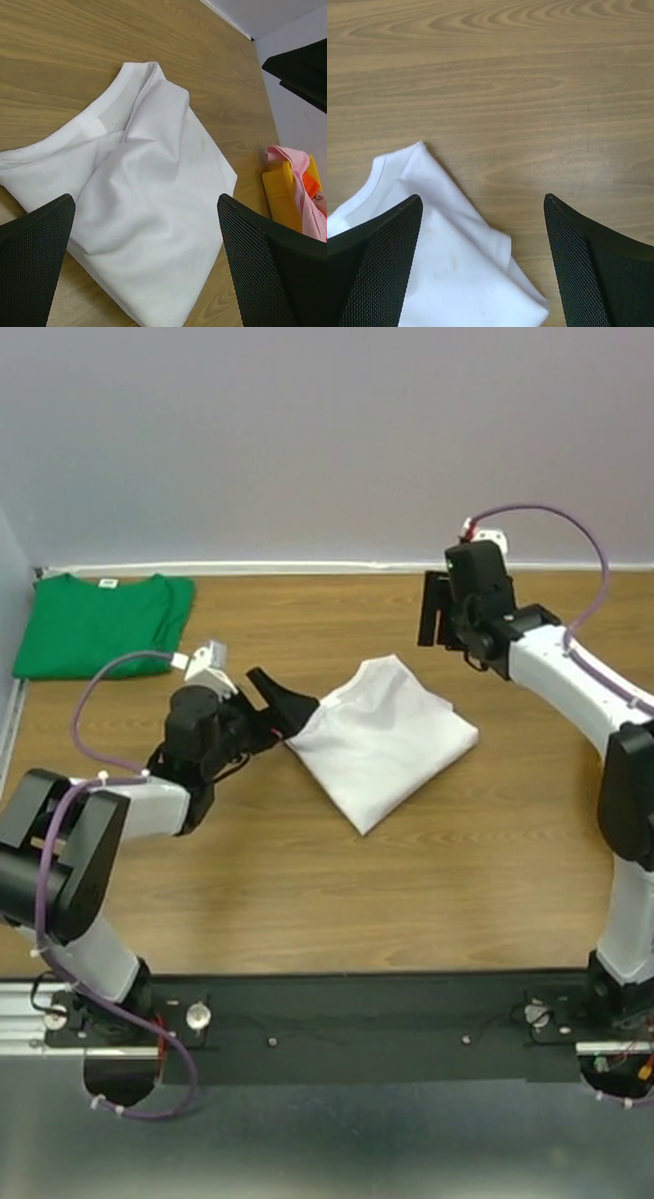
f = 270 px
How big is the depth gap between the bin at <280, 197> and the shirt at <140, 197>? Use cm. Roughly is fine.
Estimated 31 centimeters.

What depth would a depth sensor at the camera report for point <116, 239>? Use cm. Roughly is fine.
I'd estimate 19 centimeters.

Compare the depth of point <106, 242> and point <149, 21>. Which is farther?
Point <149, 21> is more distant.

Where along the depth axis is point <190, 184>, counting from the camera? Use cm. Roughly is fine.
Around 31 centimeters.

In this picture, how far from the camera is point <7, 264>? Use cm. Roughly is fine.
Somewhere near 8 centimeters.

Give the 3D distance separating the bin at <280, 197> and the shirt at <140, 197>. Use cm. Roughly is fine.
40 centimeters

Now find how far point <106, 242> is from point <149, 21>. Use cm. Roughly is fine.
Looks like 32 centimeters.

